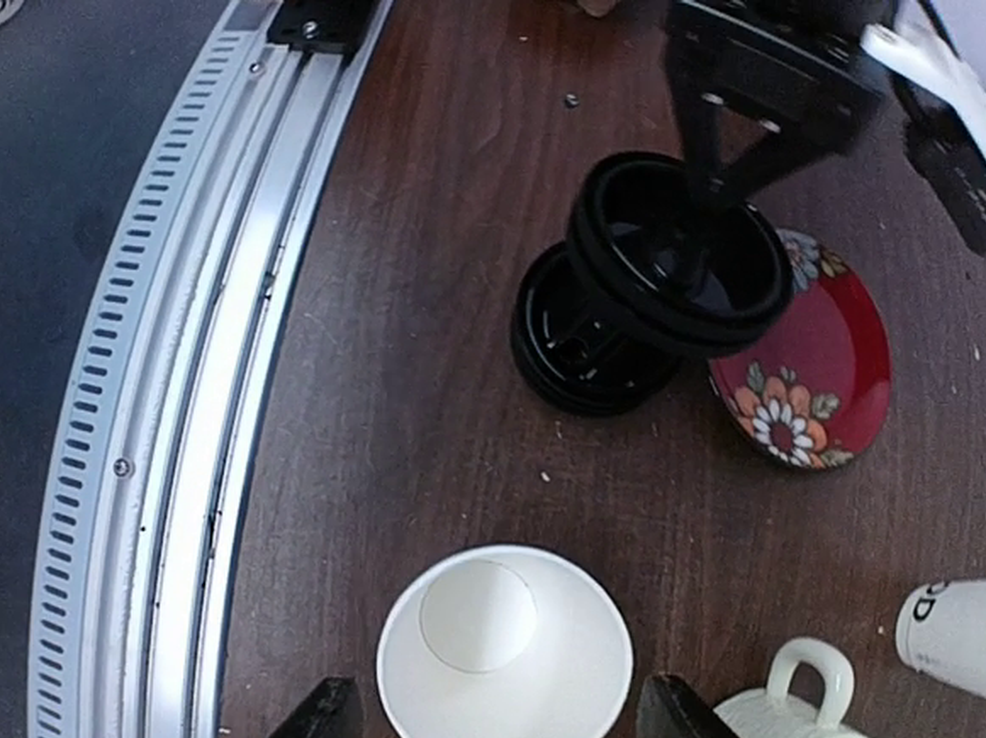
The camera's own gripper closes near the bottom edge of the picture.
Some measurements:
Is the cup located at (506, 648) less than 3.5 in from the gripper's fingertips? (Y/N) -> N
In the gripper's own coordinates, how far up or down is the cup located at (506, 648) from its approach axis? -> down 5.6 in
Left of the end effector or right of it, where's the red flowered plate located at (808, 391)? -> right
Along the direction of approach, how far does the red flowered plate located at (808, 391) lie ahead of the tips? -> around 9.5 in
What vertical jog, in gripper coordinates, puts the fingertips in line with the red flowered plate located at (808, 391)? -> down 1.5 in
